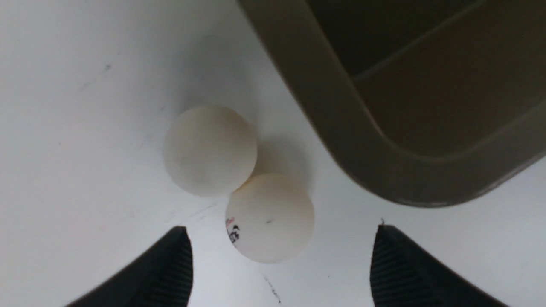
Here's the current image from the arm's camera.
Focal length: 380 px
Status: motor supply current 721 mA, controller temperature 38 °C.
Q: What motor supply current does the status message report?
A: The reported motor supply current is 721 mA.
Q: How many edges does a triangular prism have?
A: A triangular prism has nine edges.
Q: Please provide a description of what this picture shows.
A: Two whitish balls, one with a small dark printed mark, lie on a pale surface beside a dark brownish open container, with two dark gripper fingers at the lower edge.
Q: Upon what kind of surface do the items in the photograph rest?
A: They rest on a pale, whitish surface with a few small dark marks.
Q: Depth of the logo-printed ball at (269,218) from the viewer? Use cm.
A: About 16.2 cm.
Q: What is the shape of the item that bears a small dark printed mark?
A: Round, like a sphere.
